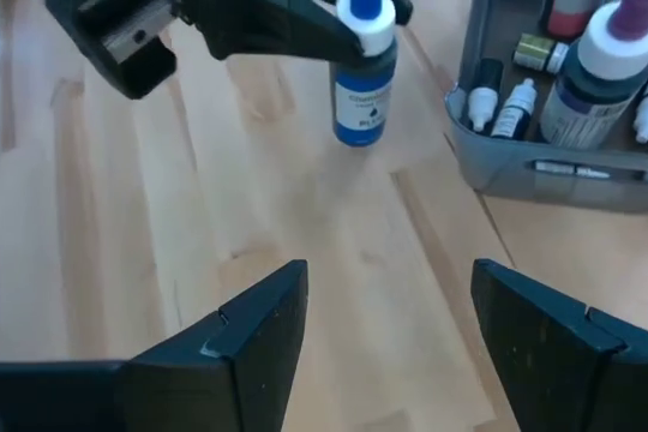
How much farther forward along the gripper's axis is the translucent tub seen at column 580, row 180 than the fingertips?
The translucent tub seen at column 580, row 180: 9.1 centimetres.
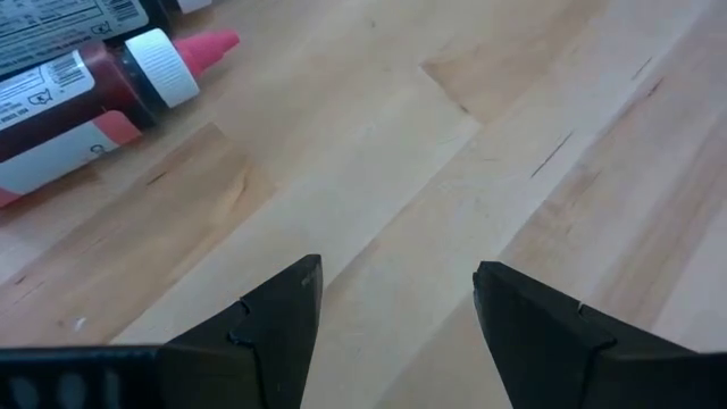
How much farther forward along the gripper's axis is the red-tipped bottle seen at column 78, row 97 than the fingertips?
The red-tipped bottle seen at column 78, row 97: 3.2 centimetres.
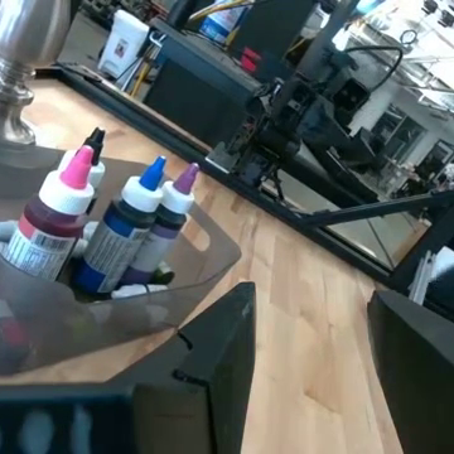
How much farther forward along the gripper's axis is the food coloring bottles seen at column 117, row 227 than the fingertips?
The food coloring bottles seen at column 117, row 227: 14.6 centimetres.
